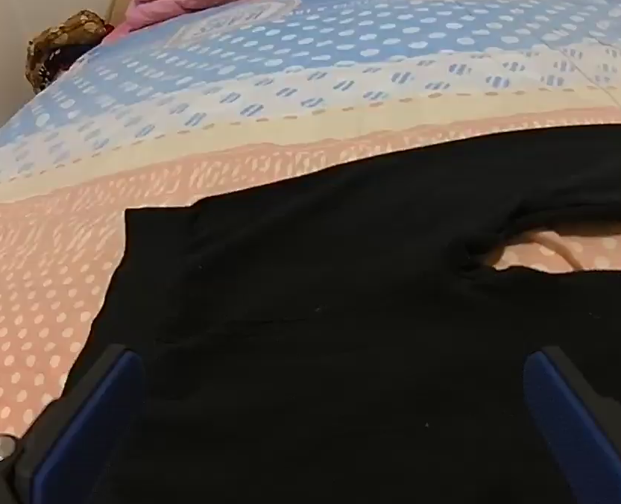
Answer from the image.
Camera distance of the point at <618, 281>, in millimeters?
197

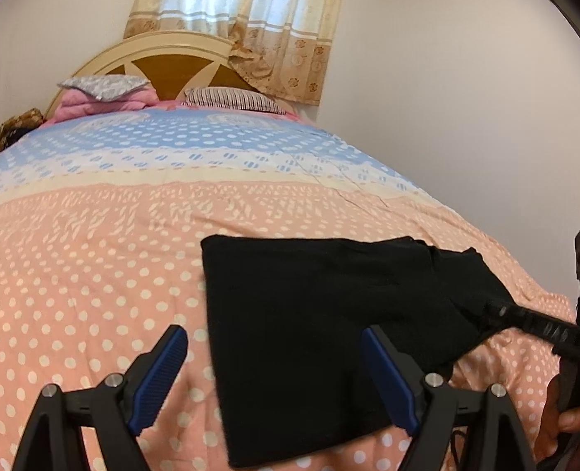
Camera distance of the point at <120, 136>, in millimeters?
554

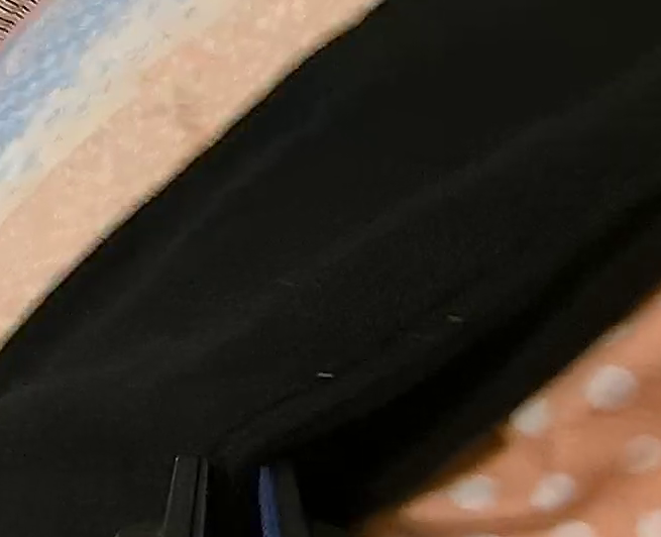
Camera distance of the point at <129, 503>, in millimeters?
148

